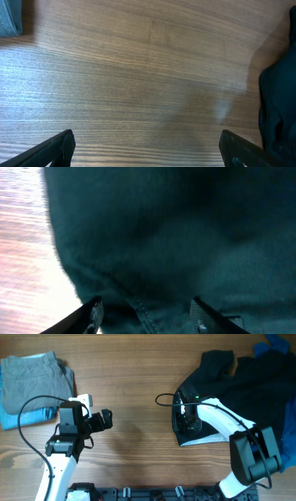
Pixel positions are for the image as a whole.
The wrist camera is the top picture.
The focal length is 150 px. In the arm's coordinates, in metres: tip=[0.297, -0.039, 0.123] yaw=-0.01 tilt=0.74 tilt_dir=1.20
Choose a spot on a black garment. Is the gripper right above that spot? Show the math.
Black garment: pixel (280, 111)
Spot straight below the gripper: (119, 125)
Error right in the picture ≈ 0.302 m
Error up in the picture ≈ 0.025 m
Picture right, in the arm's axes = (cos(yaw), sin(yaw)) = (cos(-0.01), sin(-0.01)) = (1.000, -0.010)
Picture up, in the arm's axes = (-sin(yaw), cos(yaw)) = (0.010, 1.000)
Move = error right · picture right + error up · picture up = 0.302 · (1.000, -0.010) + 0.025 · (0.010, 1.000) = (0.302, 0.022) m
Goal = tip + move = (0.297, -0.039) + (0.302, 0.022) = (0.599, -0.017) m
Length of the move = √(0.302² + 0.022²) = 0.303 m
Lined up (within 0.02 m)? 0.303 ≥ 0.02, so no
